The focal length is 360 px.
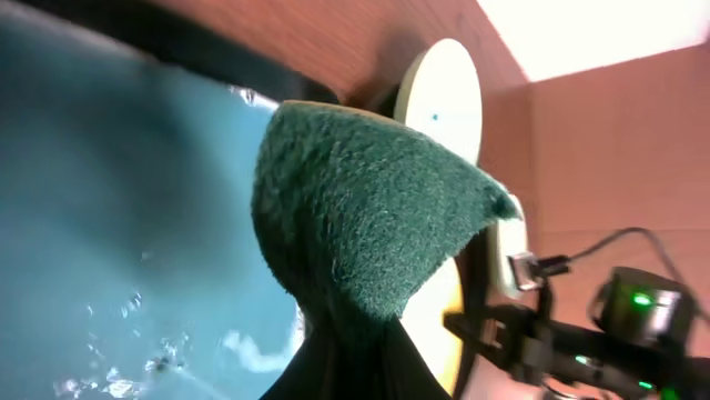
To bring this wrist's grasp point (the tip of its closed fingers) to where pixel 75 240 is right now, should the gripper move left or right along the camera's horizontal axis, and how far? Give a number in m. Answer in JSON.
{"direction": "left", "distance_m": 0.112}

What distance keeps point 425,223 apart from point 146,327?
5.77 inches

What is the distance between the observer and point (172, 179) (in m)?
0.18

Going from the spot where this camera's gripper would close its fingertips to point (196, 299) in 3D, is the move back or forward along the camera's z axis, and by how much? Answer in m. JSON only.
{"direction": "forward", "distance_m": 0.089}

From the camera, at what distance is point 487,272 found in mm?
522

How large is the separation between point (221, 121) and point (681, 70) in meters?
1.06

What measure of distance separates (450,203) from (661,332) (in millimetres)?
388

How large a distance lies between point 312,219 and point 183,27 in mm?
128

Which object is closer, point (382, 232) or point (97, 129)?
point (382, 232)

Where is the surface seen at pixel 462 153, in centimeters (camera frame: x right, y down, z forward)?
(12.7, -5.7, 44.0)

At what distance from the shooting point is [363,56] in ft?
1.10

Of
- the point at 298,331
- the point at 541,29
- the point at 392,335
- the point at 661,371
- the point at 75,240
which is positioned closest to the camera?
the point at 392,335

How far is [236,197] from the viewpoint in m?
0.21

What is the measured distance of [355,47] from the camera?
1.069 ft

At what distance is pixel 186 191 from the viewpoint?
182 millimetres

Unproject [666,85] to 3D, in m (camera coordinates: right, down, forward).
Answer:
(0.718, -0.270, 0.831)

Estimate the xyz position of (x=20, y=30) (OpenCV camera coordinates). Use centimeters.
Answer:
(-12.5, -6.3, 13.3)

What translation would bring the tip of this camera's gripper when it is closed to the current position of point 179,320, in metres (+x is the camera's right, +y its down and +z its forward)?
(-0.087, 0.025, 0.081)

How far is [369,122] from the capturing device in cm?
8.8

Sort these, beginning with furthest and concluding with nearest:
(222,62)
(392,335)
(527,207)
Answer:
(527,207) → (222,62) → (392,335)

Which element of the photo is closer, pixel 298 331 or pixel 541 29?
pixel 298 331

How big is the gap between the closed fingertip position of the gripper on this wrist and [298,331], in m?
0.15

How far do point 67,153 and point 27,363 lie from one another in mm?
79

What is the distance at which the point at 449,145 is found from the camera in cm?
43.1

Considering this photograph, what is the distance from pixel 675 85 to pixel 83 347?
44.47 inches

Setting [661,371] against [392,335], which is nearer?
[392,335]

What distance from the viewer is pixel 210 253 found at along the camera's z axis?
191mm
